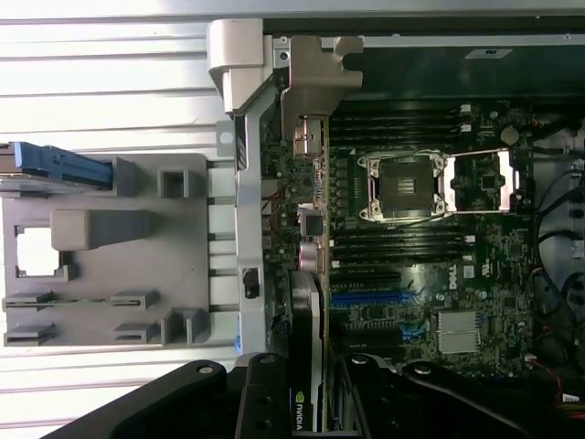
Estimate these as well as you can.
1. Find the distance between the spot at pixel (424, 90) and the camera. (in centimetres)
35.7
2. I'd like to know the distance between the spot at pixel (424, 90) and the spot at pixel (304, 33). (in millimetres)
179
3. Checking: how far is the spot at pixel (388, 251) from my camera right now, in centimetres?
38.4
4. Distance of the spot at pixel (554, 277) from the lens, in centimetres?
40.9
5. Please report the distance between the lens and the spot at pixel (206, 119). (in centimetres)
39.4
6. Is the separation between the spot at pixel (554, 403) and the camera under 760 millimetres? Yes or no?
Yes.
